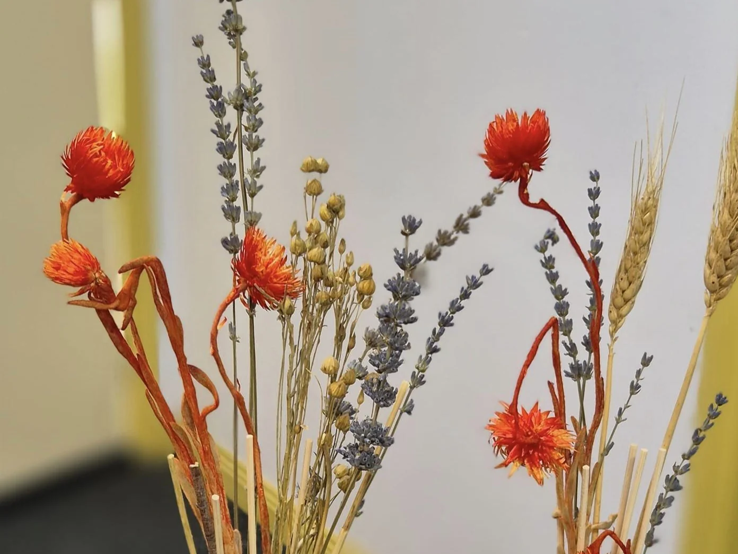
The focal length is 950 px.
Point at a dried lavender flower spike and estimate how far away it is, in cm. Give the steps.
Position in the image: (460, 225)
Opposite edges: (424, 258), (504, 184)
Size in the image = sqrt((504 - 424)^2 + (258 - 184)^2) = 109 px
Physical size ≈ 4.1 cm
Distance from the camera = focal length * physical size / size in the image = 950 * 4.1 / 109 = 35.7 cm
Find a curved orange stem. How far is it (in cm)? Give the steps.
Position in the image: (596, 297)
Opposite edges: (528, 170), (589, 459)
Size in the image = sqrt((589 - 528)^2 + (459 - 170)^2) = 295 px
Physical size ≈ 10.3 cm
Distance from the camera = focal length * physical size / size in the image = 950 * 10.3 / 295 = 33.2 cm
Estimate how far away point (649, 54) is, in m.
0.46
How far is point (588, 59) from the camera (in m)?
0.47
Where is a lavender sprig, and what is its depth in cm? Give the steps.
Position in the image: (221, 147)
Opposite edges: (200, 34), (236, 253)
Size in the image = sqrt((236 - 200)^2 + (253 - 34)^2) = 222 px
Physical size ≈ 7.8 cm
Distance from the camera = focal length * physical size / size in the image = 950 * 7.8 / 222 = 33.4 cm
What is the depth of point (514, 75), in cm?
48.4
